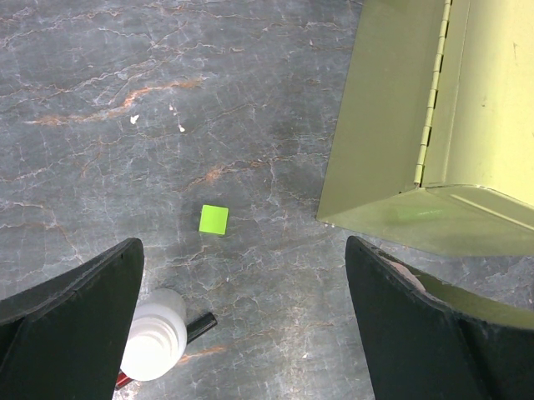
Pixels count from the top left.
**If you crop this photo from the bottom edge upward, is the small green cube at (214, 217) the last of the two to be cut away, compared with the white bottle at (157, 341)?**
yes

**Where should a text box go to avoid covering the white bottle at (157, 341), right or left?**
right

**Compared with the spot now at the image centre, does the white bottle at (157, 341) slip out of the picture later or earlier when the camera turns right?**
earlier

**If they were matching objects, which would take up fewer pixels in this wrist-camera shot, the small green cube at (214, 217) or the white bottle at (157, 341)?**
the small green cube

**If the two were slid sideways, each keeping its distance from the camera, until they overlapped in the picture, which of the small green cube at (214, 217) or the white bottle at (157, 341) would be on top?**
the white bottle

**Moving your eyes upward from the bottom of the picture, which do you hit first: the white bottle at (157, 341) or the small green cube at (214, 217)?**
the white bottle

